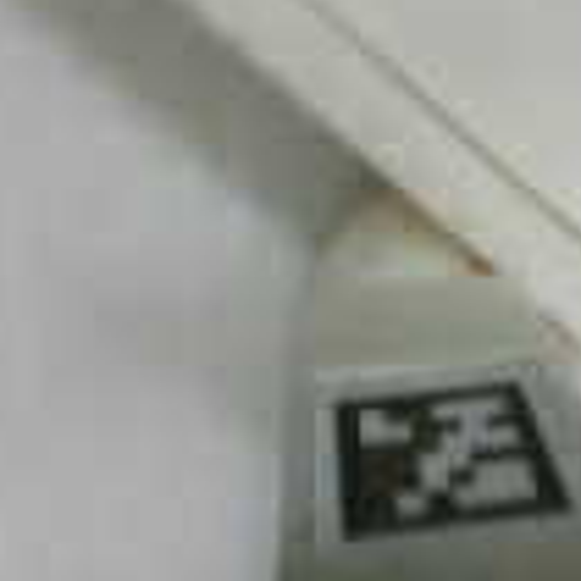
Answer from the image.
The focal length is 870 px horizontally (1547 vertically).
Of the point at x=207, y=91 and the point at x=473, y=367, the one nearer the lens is the point at x=473, y=367.
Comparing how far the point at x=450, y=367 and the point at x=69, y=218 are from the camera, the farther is the point at x=69, y=218.
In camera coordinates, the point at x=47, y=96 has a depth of fourteen centimetres.
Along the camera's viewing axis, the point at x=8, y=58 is fourteen centimetres out.
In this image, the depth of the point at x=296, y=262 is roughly fourteen centimetres.
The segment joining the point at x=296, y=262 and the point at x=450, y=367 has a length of five centimetres.
